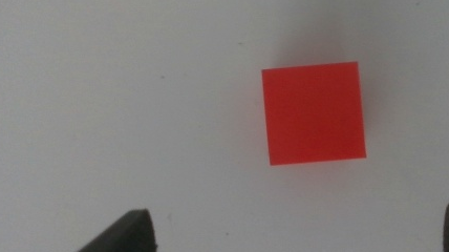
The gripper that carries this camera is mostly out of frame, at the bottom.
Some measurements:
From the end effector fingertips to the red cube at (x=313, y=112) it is 12.5cm.
